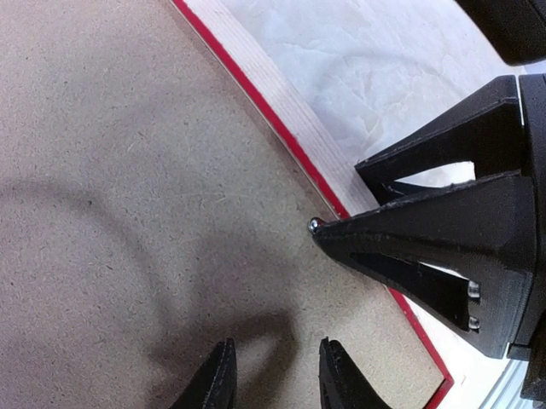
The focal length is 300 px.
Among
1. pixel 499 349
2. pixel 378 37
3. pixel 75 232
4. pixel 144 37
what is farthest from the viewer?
pixel 378 37

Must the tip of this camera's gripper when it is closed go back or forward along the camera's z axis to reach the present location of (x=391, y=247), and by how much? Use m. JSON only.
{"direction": "back", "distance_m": 0.019}

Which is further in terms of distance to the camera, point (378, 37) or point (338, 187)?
point (378, 37)

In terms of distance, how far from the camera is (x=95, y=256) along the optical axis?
0.284ft

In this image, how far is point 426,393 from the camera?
12.5cm

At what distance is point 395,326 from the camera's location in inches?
4.92

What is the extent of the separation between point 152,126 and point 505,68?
1.234 feet

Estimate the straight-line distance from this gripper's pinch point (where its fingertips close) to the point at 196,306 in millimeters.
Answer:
32

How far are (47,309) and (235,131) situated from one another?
9.5 cm

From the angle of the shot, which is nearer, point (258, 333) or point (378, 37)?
point (258, 333)

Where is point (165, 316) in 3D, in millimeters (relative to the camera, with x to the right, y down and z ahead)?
(-36, 37, 92)

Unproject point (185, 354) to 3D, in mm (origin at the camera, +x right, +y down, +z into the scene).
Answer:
(-30, 51, 92)

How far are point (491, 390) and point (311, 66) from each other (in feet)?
0.876

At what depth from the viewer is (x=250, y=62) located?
11.5 cm

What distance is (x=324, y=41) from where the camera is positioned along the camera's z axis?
15.2cm

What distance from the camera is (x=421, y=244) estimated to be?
6.3 centimetres

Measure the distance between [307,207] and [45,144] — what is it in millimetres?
103

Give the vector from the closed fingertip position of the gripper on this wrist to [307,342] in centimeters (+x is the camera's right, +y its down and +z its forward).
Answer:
(1.2, 0.2, 1.4)

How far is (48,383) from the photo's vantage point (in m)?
0.071

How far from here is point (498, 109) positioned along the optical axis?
0.067 meters

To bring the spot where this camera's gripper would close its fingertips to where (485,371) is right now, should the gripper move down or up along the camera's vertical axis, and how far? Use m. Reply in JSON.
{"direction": "down", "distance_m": 0.073}

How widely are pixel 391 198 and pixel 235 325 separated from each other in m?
0.080

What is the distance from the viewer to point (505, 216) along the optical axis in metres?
0.047

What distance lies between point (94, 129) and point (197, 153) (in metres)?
0.040

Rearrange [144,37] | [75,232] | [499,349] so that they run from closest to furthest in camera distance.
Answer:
[499,349]
[75,232]
[144,37]

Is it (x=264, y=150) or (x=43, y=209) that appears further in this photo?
(x=264, y=150)

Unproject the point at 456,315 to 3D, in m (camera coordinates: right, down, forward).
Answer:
(0.058, 0.035, 0.078)
